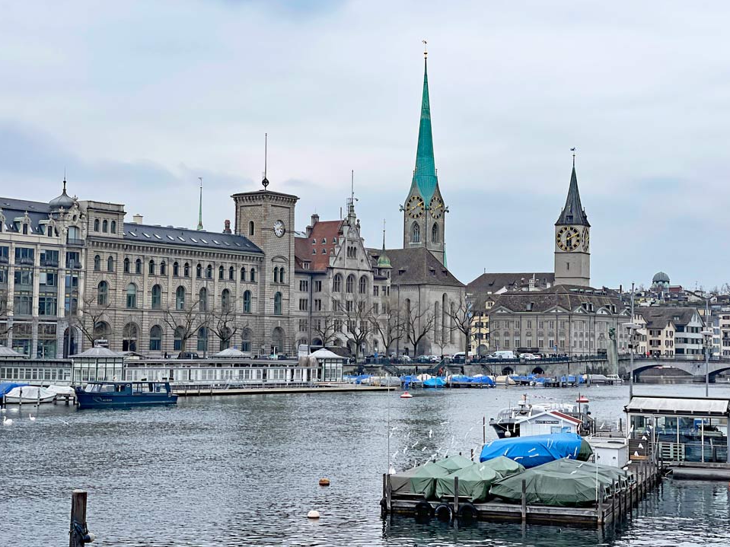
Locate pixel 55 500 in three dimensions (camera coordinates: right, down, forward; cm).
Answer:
(-1382, 1016, 5983)

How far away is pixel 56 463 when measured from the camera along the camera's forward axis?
73.3 meters

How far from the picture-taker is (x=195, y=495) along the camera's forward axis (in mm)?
62288

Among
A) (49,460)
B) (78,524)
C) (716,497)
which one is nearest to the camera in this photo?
(78,524)

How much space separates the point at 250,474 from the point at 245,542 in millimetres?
19815

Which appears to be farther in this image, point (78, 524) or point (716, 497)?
point (716, 497)

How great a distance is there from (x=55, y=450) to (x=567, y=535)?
1521 inches

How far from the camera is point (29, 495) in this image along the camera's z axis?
201 ft

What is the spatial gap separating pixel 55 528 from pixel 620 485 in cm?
2339

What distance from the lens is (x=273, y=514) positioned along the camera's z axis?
5719cm

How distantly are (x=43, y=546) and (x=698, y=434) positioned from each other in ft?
116

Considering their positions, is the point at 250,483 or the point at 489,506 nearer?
the point at 489,506

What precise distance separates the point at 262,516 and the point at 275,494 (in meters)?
6.41

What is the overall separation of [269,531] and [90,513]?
8.48m

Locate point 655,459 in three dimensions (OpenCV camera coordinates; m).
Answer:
(14.41, 9.21, 66.40)

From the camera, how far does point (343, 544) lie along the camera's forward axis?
1979 inches

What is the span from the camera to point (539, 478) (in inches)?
2125

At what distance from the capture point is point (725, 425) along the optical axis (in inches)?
2762

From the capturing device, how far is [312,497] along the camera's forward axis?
203ft

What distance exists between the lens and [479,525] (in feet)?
173

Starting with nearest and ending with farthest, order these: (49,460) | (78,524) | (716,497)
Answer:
(78,524), (716,497), (49,460)

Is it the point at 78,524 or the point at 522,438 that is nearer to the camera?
the point at 78,524

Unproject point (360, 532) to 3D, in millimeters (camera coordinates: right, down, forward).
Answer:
(-179, 10161, 52617)
